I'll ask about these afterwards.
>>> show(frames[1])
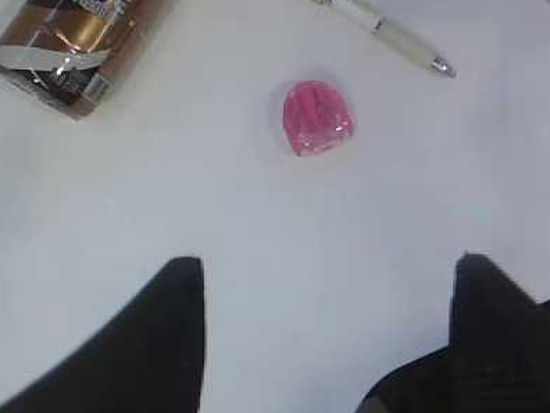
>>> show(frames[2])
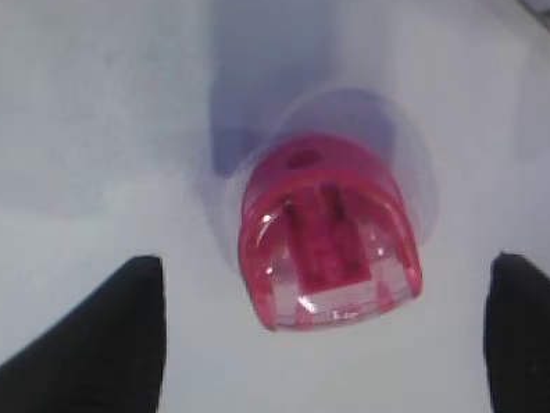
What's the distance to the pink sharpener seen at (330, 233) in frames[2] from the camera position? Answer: 14 centimeters
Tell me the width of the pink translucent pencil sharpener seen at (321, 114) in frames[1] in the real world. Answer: 4 centimeters
